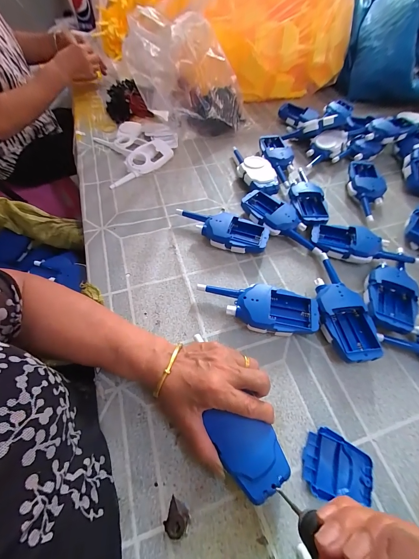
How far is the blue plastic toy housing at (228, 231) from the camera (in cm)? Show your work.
Opposite edges: (176, 211), (267, 241)
True size: about 16.8 cm
Size in pixels = sqrt((267 - 176)^2 + (241 - 211)^2) = 96 px
Focal length: about 240 px
Depth = focal length * true size / size in pixels = 240 * 16.8 / 96 = 42.0 cm
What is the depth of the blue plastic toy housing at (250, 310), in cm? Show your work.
Opposite edges: (196, 289), (317, 307)
True size: about 16.9 cm
Size in pixels = sqrt((317 - 196)^2 + (307 - 289)^2) = 122 px
Depth = focal length * true size / size in pixels = 240 * 16.9 / 122 = 33.2 cm
